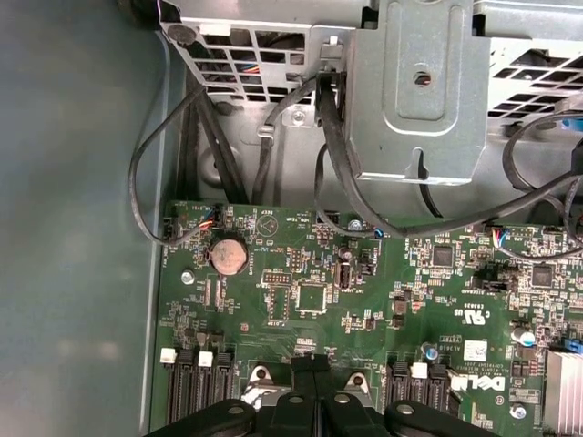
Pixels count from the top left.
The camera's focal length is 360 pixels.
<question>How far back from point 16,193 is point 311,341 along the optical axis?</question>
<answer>About 0.105 m.</answer>
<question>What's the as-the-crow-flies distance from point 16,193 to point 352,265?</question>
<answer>About 0.158 m.</answer>
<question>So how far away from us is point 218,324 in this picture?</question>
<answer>About 0.209 m.</answer>
